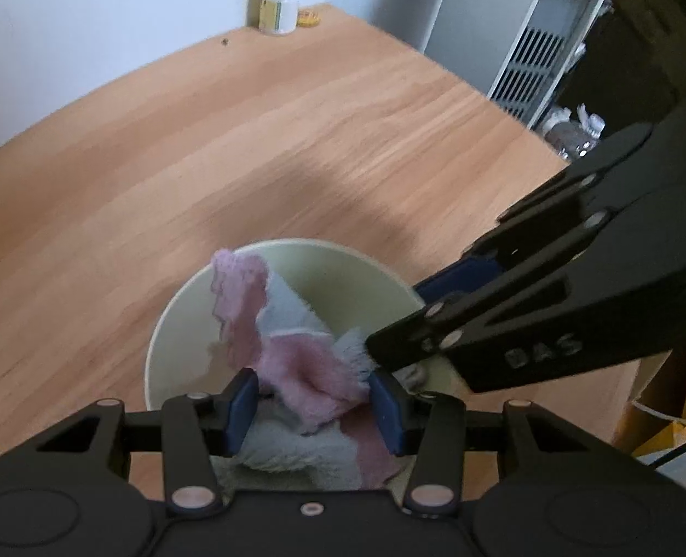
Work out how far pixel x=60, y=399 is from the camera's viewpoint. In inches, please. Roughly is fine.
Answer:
That's 7in.
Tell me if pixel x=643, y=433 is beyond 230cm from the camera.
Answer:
No.
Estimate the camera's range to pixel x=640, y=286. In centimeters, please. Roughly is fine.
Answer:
About 7cm.
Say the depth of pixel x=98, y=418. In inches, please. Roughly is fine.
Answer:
Pixel x=98, y=418 sits about 3in away.
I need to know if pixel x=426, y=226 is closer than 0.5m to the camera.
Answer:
Yes.
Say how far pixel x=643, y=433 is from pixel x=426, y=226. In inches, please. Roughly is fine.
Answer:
Straight line: 48in.
